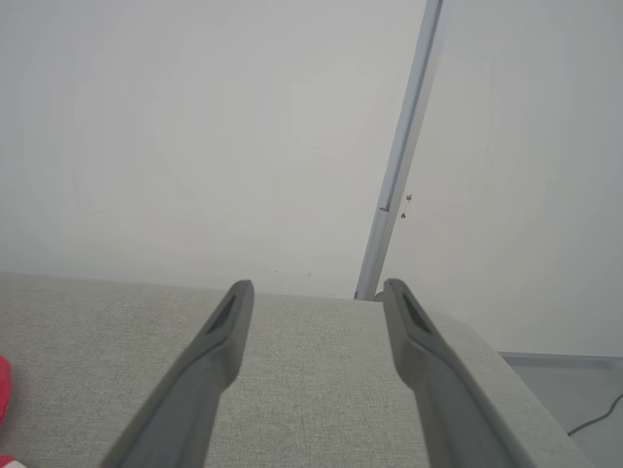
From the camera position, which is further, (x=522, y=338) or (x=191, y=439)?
(x=522, y=338)

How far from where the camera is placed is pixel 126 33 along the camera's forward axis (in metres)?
0.449

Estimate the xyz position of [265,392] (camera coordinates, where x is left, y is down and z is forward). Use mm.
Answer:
(41, 142, 286)

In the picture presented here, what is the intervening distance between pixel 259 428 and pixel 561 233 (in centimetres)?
82.8

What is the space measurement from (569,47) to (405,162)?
0.377 m

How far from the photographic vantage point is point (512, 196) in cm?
69.3

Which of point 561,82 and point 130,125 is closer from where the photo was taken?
point 130,125

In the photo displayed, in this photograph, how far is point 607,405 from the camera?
917 mm

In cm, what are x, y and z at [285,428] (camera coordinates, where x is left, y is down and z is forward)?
(2.1, 15.7, 25.8)

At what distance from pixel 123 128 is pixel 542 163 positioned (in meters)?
0.803

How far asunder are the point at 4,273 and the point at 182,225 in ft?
0.815

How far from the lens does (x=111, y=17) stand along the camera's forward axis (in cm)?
43.9

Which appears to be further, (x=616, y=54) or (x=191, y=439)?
(x=616, y=54)

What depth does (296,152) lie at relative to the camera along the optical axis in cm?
55.6

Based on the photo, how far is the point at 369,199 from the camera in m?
0.613

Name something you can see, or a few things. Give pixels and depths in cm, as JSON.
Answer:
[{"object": "plain white wall", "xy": [155, 130], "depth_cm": 50.7}]

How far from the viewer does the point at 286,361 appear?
0.328 m

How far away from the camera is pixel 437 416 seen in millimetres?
66
